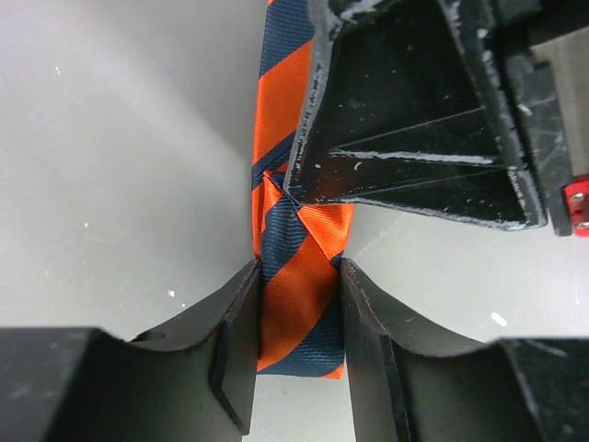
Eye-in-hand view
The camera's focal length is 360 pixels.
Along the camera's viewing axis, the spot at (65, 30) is 14 cm out.
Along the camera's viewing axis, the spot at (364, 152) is 9 cm out.
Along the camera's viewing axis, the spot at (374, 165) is 10 cm out.
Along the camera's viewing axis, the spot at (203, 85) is 14 cm out.
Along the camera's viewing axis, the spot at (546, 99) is 5 cm out.
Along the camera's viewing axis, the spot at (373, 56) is 7 cm out.
